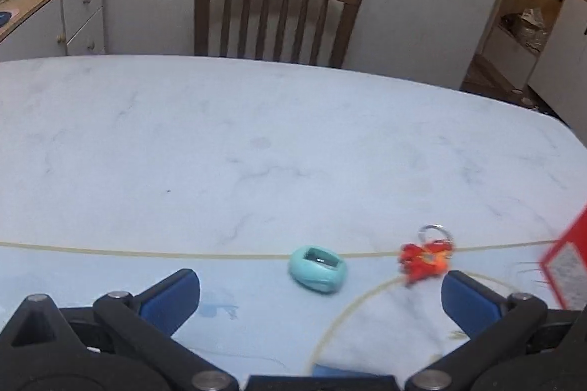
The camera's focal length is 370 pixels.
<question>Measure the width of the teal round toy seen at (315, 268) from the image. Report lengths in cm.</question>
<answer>3.9 cm.</answer>
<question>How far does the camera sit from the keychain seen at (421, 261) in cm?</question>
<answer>27.3 cm.</answer>
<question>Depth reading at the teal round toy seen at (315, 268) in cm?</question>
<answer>24.4 cm.</answer>
